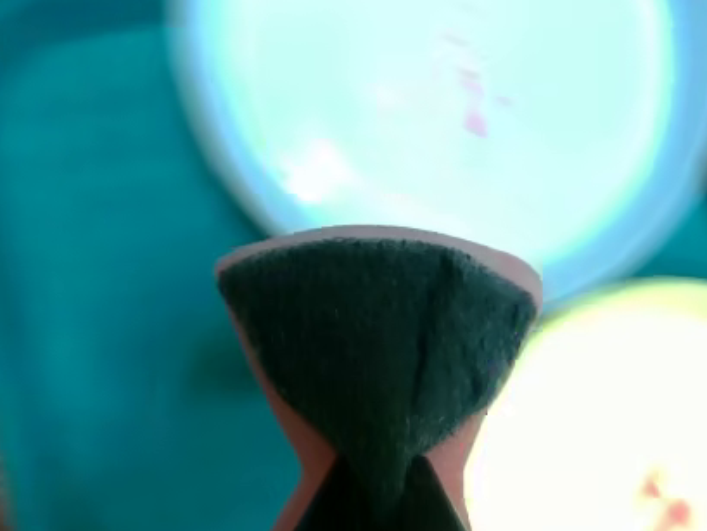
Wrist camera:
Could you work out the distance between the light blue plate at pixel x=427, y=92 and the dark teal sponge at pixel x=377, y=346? About 136 mm
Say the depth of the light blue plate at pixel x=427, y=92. About 198 mm
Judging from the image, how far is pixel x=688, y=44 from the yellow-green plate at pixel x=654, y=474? About 158 mm
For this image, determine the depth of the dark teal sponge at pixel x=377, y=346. About 86 mm
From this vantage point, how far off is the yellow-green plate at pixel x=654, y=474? About 199 mm
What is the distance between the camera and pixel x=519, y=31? About 202 mm
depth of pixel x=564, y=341 About 197 mm
